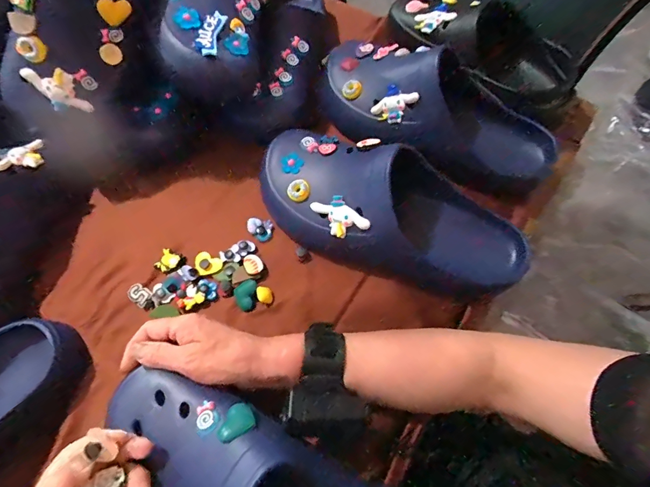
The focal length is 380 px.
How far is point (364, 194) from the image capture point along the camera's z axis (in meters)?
0.373

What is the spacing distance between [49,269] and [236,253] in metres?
0.209

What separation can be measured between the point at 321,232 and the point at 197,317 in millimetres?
149

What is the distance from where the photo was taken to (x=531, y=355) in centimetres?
31.5

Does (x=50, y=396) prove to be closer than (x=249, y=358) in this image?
No

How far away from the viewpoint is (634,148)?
1083 mm

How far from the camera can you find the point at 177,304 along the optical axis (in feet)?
1.333

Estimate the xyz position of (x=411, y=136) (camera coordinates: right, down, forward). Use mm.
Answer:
(101, -124, 442)

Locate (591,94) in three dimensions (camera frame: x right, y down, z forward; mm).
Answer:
(924, -518, 1327)

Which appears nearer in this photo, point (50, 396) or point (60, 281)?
point (50, 396)

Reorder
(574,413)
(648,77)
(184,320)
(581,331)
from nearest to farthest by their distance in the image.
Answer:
(574,413) → (184,320) → (581,331) → (648,77)

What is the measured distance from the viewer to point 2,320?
37.7cm

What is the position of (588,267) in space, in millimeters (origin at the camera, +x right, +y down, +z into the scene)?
(699, 64, 1015)

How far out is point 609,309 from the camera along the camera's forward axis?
94.6cm

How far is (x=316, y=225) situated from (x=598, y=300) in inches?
35.57

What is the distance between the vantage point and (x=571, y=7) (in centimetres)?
38.8

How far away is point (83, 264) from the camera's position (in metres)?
0.440

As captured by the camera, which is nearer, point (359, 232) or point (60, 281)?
point (359, 232)

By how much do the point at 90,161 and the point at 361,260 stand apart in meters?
0.345

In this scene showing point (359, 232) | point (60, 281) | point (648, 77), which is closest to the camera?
point (359, 232)

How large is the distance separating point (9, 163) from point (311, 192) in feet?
1.071

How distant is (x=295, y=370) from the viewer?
0.326 m

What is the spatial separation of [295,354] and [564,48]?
466 mm
